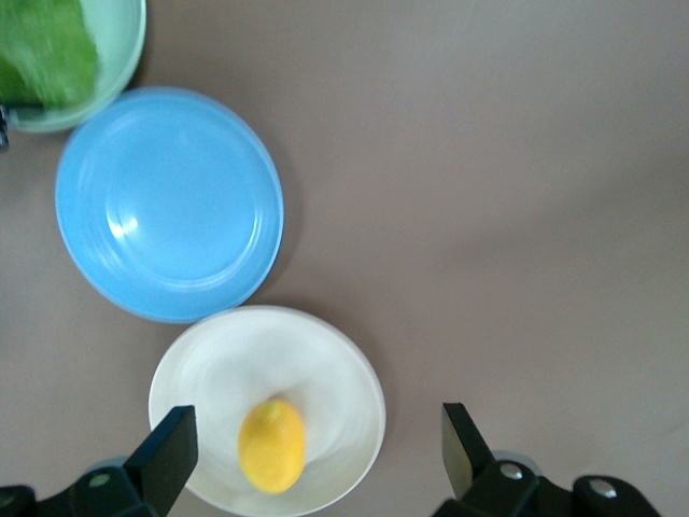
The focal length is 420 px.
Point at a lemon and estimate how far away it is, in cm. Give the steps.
Position in the image: (273, 430)
Edge pixels: (271, 400), (271, 493)
Apparent span = 493 - 400 = 93 px
Actual span ~ 8.2 cm
Depth = focal length * actual span / apparent span = 420 * 8.2 / 93 = 37.0 cm
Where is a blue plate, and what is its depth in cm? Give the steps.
Position in the image: (168, 194)
Edge pixels: (100, 112), (241, 300)
Apparent span = sqrt((241 - 100)**2 + (300 - 112)**2) = 235 px
Actual span ~ 19.7 cm
Depth = focal length * actual span / apparent span = 420 * 19.7 / 235 = 35.2 cm
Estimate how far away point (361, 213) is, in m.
0.382
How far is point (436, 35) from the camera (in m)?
0.346
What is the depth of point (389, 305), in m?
0.401
